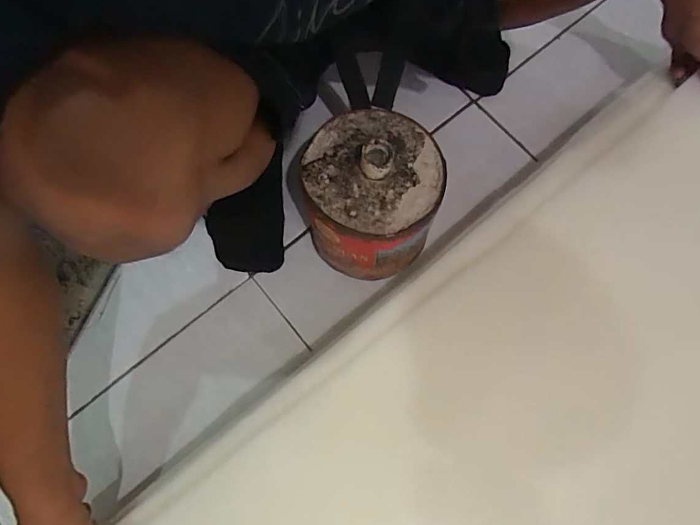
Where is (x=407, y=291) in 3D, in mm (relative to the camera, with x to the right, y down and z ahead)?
(67, 34, 512)

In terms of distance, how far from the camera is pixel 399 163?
0.444m

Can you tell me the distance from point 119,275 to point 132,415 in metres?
0.177

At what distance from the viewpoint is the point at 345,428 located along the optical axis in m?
0.474

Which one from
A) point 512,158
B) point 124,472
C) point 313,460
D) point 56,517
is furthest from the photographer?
point 512,158

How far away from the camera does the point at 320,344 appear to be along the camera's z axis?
551 millimetres

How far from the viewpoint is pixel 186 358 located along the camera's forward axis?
1.798 feet

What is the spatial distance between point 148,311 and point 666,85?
0.707 metres

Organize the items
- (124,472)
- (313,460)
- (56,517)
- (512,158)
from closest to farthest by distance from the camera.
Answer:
(56,517), (313,460), (124,472), (512,158)

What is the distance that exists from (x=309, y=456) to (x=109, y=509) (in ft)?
0.821

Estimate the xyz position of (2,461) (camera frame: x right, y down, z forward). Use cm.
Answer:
(-26.8, 15.4, 34.1)

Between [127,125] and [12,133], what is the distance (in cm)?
4.5

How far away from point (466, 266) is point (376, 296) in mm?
123

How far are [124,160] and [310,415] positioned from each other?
1.161ft

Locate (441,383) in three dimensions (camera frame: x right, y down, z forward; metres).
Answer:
(0.098, 0.129, 0.471)

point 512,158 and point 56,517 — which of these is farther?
point 512,158

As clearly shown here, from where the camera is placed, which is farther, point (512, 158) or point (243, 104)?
point (512, 158)

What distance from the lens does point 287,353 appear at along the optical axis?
0.550 metres

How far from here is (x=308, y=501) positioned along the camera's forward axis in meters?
0.449

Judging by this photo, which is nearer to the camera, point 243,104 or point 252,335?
point 243,104

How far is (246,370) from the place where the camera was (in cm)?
54.5

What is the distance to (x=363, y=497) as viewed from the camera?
44.6cm

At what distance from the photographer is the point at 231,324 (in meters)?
0.562
